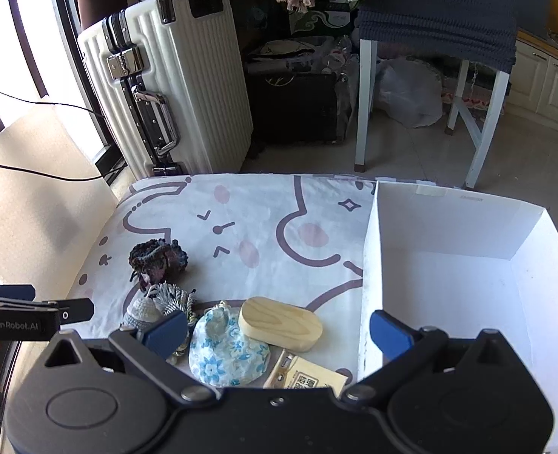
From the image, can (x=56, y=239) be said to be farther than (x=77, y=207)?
No

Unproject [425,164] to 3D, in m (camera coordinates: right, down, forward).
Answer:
(0.455, -0.201, 0.779)

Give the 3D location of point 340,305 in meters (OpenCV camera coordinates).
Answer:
(0.075, 0.095, 0.328)

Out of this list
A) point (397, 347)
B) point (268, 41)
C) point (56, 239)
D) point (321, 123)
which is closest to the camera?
point (397, 347)

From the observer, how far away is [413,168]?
76.6 cm

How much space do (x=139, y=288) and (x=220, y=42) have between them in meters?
0.54

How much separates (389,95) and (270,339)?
949 mm

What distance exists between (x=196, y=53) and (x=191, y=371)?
0.51m

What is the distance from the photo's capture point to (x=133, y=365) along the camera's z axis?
0.203 ft

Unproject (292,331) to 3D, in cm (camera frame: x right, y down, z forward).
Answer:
(1.4, 11.0, 28.2)

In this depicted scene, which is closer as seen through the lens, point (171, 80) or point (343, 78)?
point (171, 80)

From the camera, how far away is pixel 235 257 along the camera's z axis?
1.294 feet

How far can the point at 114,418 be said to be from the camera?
0.129 ft

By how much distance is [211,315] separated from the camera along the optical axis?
304 mm

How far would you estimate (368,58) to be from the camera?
1.729 feet

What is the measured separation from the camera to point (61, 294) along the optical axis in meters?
0.40

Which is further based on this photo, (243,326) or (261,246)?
(261,246)

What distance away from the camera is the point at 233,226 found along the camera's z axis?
43.7 cm

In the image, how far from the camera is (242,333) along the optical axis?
29.4 centimetres

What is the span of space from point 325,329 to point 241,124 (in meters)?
0.59

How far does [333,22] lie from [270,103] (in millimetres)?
559

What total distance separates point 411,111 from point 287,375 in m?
0.98

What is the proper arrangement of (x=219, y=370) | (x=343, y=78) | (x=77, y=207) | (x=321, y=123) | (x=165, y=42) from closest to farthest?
(x=219, y=370) < (x=165, y=42) < (x=77, y=207) < (x=343, y=78) < (x=321, y=123)
